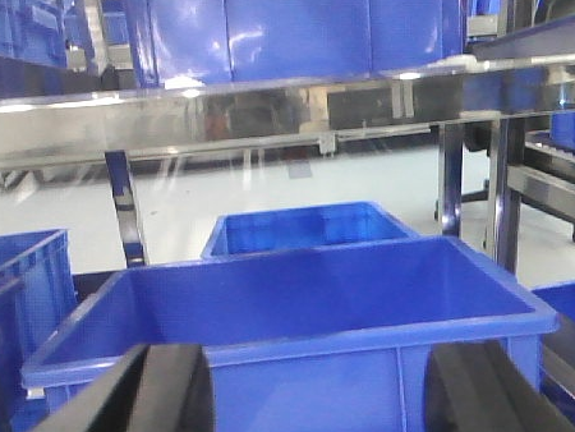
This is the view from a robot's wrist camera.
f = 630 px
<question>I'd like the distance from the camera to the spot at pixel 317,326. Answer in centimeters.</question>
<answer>It's 87 cm away.</answer>
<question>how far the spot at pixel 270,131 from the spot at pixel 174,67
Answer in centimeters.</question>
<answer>My estimate is 43 cm.</answer>
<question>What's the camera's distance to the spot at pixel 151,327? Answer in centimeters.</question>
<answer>The spot at pixel 151,327 sits about 87 cm away.</answer>
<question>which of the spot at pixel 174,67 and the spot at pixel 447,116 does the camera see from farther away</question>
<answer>Farther: the spot at pixel 174,67</answer>
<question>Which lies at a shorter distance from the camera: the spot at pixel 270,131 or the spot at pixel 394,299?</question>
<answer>The spot at pixel 270,131.</answer>
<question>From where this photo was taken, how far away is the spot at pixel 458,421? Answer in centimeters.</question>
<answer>Depth: 9 cm.</answer>
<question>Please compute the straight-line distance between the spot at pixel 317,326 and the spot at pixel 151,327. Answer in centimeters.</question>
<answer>Approximately 23 cm.</answer>
